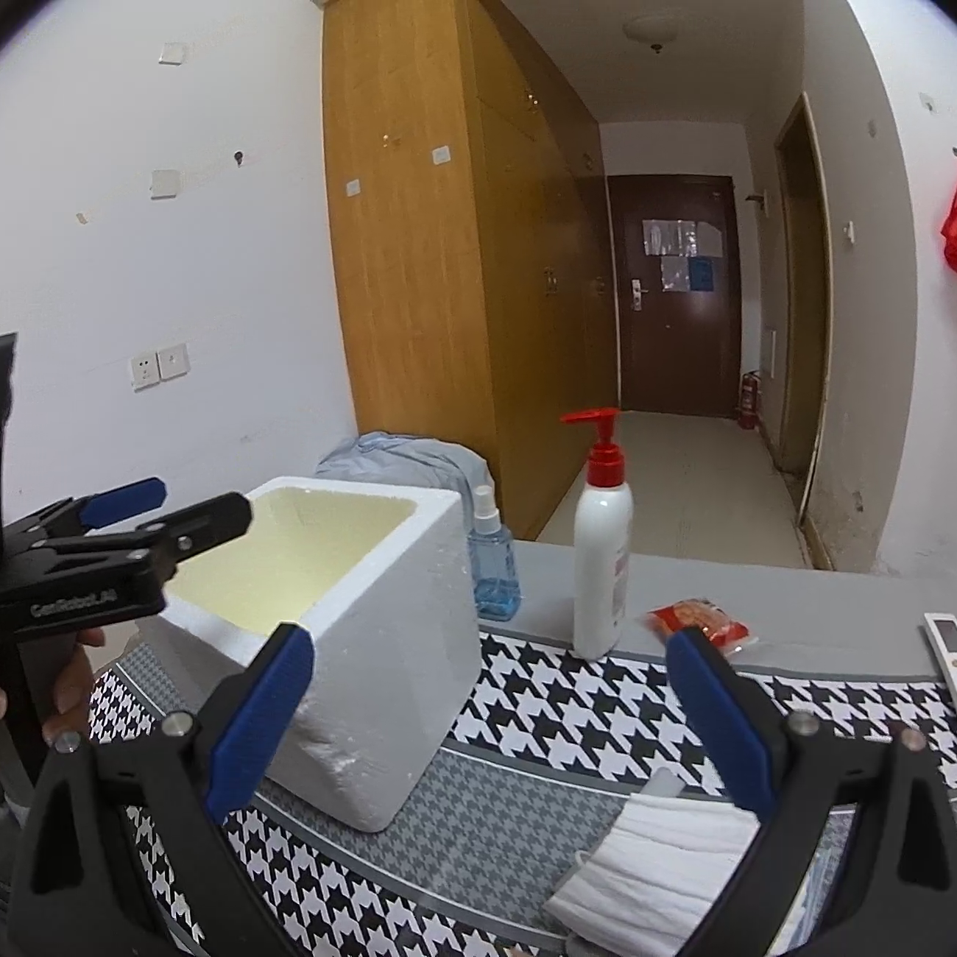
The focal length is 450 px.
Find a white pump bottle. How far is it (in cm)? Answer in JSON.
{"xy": [602, 559], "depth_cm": 31.0}
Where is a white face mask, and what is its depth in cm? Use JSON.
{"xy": [657, 862], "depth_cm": 14.2}
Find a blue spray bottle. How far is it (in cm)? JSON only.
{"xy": [492, 559], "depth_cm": 39.3}
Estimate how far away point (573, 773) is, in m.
0.256
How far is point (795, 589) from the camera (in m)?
0.380
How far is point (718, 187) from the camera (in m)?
2.550
